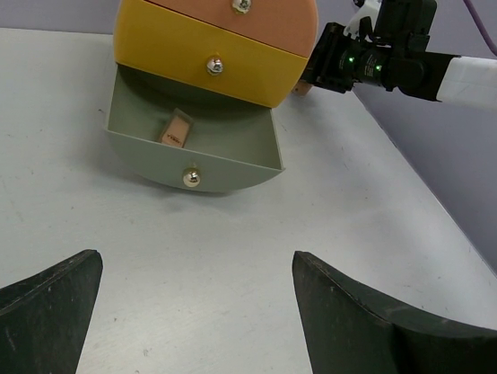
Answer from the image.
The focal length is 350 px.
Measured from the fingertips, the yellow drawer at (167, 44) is 0.326m away.
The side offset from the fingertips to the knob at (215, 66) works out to 0.012m right.
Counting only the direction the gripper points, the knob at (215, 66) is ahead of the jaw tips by 0.318m.
